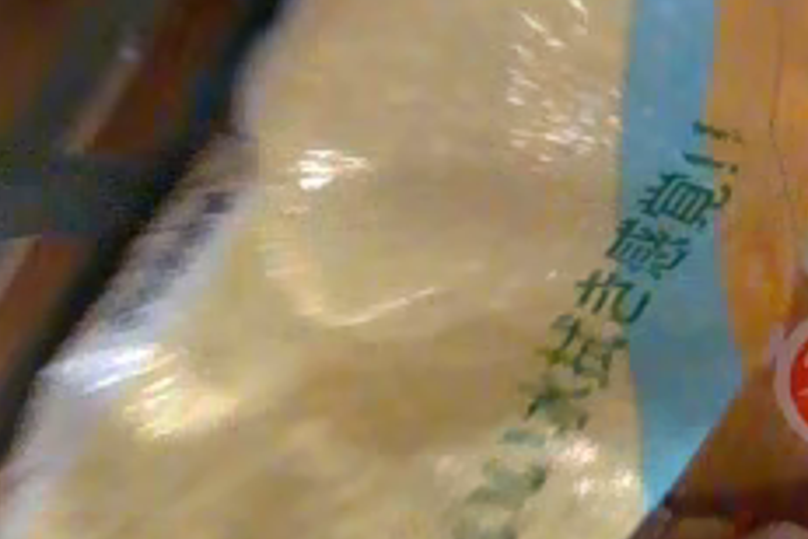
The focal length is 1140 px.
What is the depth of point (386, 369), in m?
0.12
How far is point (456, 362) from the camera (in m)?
0.12
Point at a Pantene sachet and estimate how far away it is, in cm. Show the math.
Pixel: (410, 362)
Endpoints: (217, 158), (694, 451)
Apparent size = √((694 − 217)² + (451 − 158)²) = 560 px
Real size ≈ 6.4 cm
Depth = focal length × real size ÷ apparent size = 1140 × 6.4 ÷ 560 = 13.0 cm
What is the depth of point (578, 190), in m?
0.12
